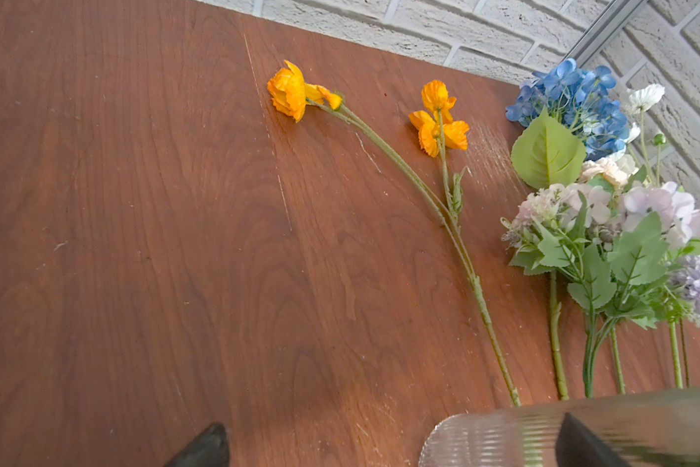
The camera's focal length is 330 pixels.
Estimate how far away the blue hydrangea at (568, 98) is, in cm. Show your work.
True span ≈ 16.3 cm
Edges: (530, 79), (629, 129)
Span in the image = √((629 - 530)² + (129 - 79)²) = 111 px
Depth = focal length × true span / span in the image = 330 × 16.3 / 111 = 48.5 cm
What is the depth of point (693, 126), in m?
0.536
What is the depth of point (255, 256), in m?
0.249
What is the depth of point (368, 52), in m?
0.452
